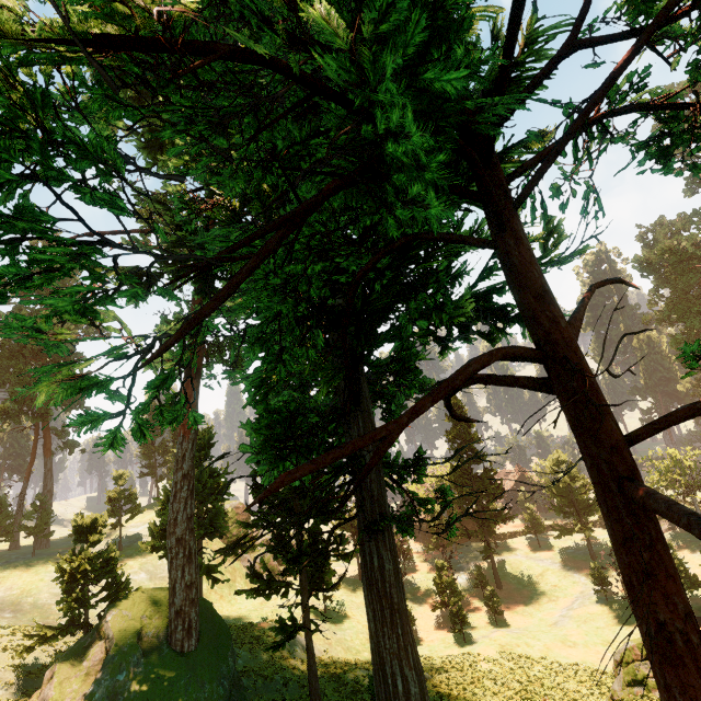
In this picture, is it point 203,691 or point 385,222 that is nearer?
point 385,222

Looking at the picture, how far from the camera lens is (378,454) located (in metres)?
2.97

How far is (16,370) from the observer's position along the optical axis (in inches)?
1578

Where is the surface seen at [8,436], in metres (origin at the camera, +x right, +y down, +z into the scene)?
(-66.28, 16.65, 67.88)

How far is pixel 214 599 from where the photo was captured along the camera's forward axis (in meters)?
37.9

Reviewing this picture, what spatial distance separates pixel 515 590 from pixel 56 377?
5565 centimetres

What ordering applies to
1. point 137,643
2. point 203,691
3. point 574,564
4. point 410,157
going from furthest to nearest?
point 574,564
point 137,643
point 203,691
point 410,157

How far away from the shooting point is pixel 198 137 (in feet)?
9.53

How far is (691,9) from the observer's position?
3330 mm

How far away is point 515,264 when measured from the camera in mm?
3756

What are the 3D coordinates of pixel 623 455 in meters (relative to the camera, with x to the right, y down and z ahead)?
(2.55, 0.98, 3.27)

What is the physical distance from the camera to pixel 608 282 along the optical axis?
18.3ft

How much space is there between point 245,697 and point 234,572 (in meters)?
25.8

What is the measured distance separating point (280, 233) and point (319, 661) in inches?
1447

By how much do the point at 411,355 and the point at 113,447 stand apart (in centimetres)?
439

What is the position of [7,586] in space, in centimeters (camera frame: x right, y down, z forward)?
(-3052, 2098, 3116)

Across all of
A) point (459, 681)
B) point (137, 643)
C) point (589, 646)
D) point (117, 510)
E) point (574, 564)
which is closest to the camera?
point (137, 643)

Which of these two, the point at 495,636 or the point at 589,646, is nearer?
the point at 589,646

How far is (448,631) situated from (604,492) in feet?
140

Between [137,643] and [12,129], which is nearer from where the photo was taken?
[12,129]

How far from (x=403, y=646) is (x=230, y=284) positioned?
13.6 m

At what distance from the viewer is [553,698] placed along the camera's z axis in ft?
68.9

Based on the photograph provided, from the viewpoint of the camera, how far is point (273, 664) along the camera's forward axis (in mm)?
26062
